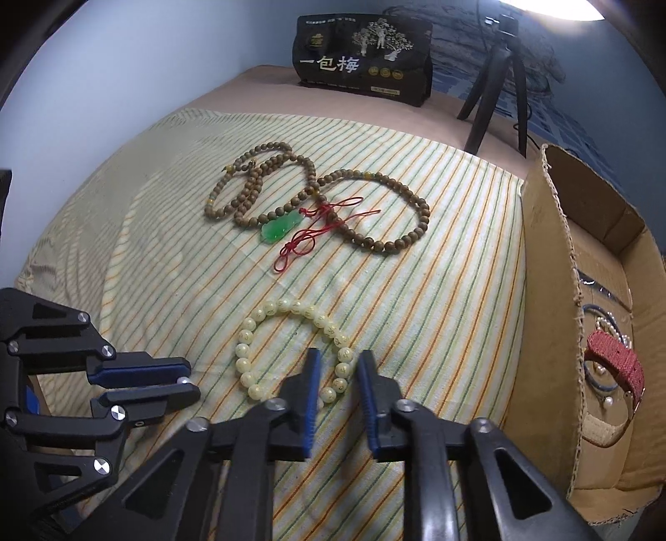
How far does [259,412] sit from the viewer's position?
0.242ft

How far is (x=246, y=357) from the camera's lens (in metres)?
0.125

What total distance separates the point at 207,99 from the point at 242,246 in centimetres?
45.9

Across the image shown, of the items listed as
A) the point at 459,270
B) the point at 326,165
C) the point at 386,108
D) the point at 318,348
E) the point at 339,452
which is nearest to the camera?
the point at 339,452

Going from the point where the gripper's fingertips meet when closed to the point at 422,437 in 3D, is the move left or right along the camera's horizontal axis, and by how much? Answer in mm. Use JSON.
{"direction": "right", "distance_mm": 24}

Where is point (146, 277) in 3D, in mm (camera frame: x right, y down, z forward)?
(-141, -9, 154)

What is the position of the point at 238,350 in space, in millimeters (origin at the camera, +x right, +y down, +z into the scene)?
(-50, 32, 124)

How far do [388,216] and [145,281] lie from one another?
0.185m

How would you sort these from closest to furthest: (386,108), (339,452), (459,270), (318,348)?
1. (339,452)
2. (318,348)
3. (459,270)
4. (386,108)

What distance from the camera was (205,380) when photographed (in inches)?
4.68

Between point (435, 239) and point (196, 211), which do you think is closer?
point (435, 239)

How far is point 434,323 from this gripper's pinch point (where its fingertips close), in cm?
5.6

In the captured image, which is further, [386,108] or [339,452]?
[386,108]

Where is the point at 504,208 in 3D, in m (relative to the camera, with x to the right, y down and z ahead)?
(0.147, -0.071, 0.178)

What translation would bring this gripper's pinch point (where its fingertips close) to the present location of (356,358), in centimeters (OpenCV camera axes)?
(1.0, -0.2, -0.6)

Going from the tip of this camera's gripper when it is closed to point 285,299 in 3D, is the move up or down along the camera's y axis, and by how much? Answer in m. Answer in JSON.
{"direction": "up", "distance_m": 0.031}

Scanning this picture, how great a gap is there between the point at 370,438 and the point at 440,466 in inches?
0.97

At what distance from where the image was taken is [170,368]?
109 millimetres

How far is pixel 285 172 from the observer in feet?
0.667

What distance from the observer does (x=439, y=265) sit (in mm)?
149

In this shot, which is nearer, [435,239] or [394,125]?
[435,239]

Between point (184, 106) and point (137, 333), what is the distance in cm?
51.4

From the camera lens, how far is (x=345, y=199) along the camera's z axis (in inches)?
7.07

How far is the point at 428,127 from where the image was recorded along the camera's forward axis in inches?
10.30

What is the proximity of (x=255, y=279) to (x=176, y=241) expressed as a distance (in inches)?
3.29

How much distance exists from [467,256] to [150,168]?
35.6cm

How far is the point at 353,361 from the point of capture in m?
0.123
